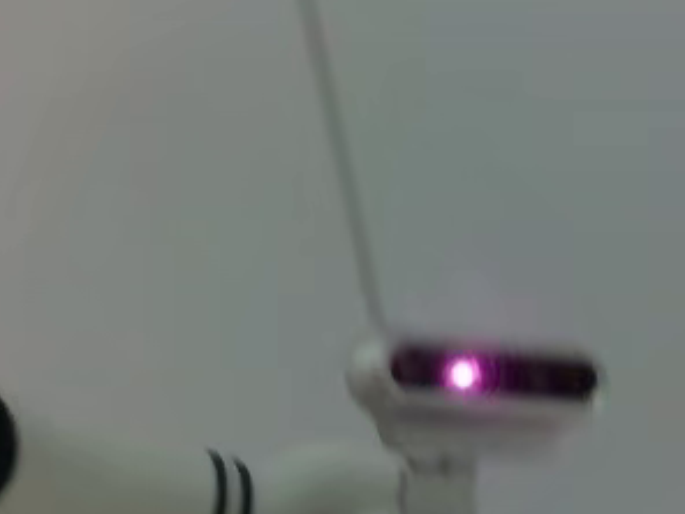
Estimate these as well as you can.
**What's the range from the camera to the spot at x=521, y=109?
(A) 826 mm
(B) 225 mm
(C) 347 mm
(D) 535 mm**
A

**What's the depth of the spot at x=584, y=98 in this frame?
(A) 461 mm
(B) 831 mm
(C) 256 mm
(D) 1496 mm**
B

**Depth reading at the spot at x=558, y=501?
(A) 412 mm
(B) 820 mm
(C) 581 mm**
B

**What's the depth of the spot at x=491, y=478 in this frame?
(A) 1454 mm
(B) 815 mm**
B

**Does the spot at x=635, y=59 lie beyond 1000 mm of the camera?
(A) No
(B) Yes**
A

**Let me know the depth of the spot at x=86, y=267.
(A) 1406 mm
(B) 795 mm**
B

